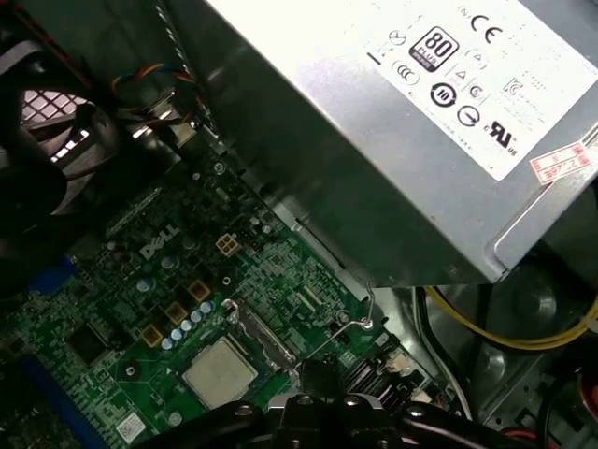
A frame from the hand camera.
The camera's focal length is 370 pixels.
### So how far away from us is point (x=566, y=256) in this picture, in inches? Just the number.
8.6

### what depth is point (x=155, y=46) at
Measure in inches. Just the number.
6.3

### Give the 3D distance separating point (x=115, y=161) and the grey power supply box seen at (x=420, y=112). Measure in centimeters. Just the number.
13.3

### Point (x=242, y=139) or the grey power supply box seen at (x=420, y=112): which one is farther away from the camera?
point (x=242, y=139)

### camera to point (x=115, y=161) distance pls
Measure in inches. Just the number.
6.4

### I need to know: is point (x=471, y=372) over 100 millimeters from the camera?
yes

